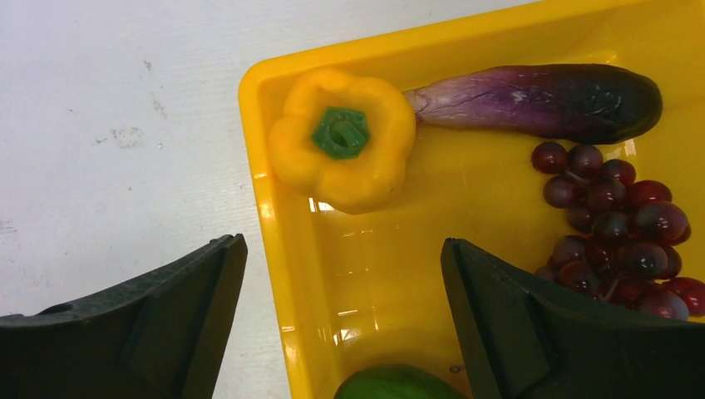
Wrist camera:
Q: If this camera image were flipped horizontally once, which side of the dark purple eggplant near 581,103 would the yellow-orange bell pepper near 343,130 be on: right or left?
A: right
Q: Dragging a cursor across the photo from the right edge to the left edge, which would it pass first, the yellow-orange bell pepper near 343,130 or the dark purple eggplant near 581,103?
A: the dark purple eggplant
